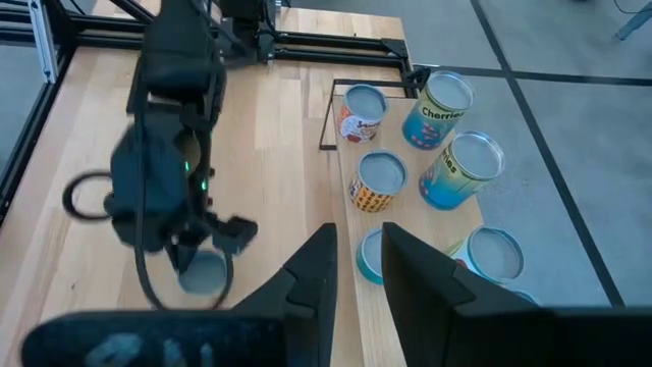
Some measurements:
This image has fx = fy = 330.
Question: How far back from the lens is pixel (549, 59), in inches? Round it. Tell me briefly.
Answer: The estimated depth of pixel (549, 59) from the camera is 93 inches.

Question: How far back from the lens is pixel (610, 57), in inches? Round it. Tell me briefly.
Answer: The estimated depth of pixel (610, 57) from the camera is 98 inches.

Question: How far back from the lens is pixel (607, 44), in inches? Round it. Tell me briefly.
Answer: The estimated depth of pixel (607, 44) from the camera is 101 inches.

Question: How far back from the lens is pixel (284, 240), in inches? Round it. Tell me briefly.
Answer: The estimated depth of pixel (284, 240) from the camera is 22 inches.

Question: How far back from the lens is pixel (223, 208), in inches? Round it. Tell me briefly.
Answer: The estimated depth of pixel (223, 208) from the camera is 23 inches.

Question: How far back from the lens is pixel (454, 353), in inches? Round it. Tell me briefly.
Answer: The estimated depth of pixel (454, 353) from the camera is 2 inches.

